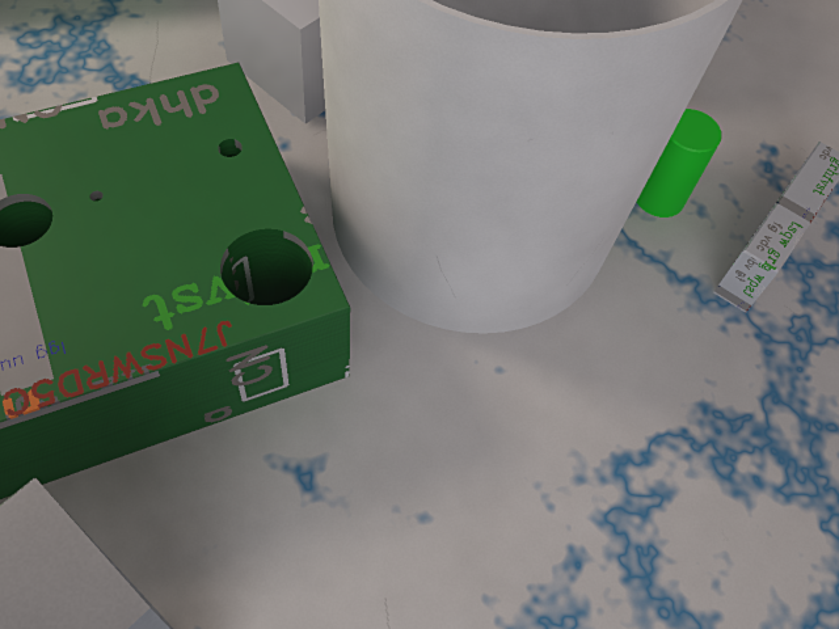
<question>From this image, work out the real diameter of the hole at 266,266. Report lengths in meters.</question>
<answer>0.033 m.</answer>
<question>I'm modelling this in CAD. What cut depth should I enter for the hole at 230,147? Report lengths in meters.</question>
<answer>0.009 m.</answer>
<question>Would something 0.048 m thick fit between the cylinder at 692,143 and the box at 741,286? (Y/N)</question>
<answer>N.</answer>
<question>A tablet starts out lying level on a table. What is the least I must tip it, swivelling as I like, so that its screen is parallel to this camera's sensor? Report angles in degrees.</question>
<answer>31°.</answer>
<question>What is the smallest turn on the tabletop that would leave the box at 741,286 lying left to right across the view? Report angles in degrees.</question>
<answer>53°.</answer>
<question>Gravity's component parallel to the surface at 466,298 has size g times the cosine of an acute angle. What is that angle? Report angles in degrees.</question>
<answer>2°.</answer>
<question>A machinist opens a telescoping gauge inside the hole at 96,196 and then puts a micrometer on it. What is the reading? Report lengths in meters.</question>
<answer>0.005 m.</answer>
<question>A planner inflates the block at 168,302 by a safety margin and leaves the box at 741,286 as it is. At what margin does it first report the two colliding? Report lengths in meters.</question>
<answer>0.166 m.</answer>
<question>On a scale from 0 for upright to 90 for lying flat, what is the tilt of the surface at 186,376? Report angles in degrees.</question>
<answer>0°.</answer>
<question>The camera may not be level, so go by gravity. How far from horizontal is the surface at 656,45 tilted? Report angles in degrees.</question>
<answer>89°.</answer>
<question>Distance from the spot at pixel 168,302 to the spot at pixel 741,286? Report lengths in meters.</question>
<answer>0.235 m.</answer>
